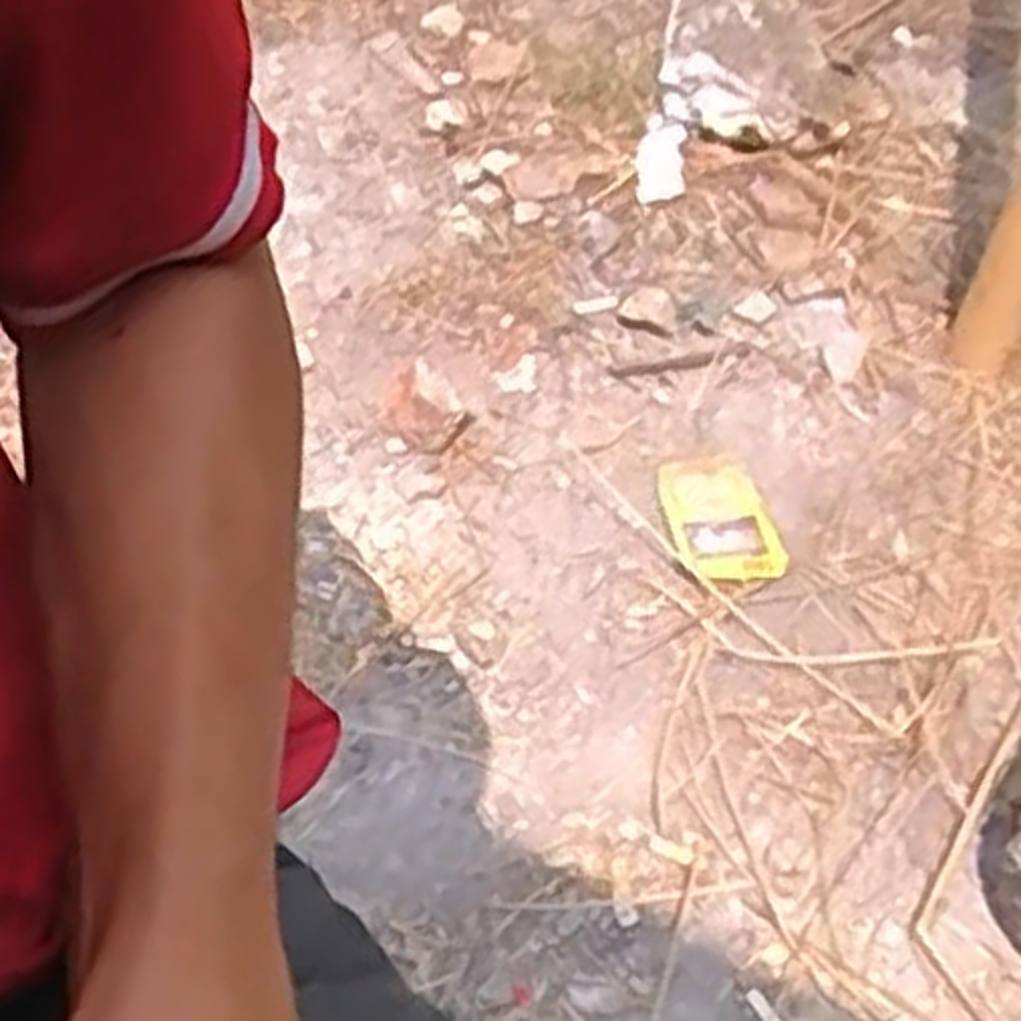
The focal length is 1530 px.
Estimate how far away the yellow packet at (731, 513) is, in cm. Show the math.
Endpoints: (659, 468), (785, 573)
Actual span ~ 11.0 cm
Span in the image = sqrt((785 - 659)**2 + (573 - 468)**2) = 164 px
Distance = focal length * actual span / span in the image = 1530 * 11.0 / 164 = 102.6 cm
